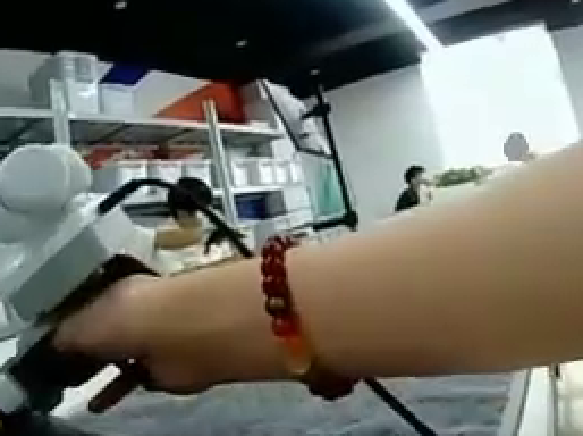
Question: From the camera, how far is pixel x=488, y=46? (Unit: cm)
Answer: 499.1

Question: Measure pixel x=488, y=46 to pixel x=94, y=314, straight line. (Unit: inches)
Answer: 224.9

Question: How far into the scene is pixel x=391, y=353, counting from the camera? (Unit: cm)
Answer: 16.9

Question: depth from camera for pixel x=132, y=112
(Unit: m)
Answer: 3.201

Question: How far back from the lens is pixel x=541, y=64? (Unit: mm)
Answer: 4736

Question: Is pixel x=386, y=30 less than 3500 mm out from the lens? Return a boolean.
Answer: false

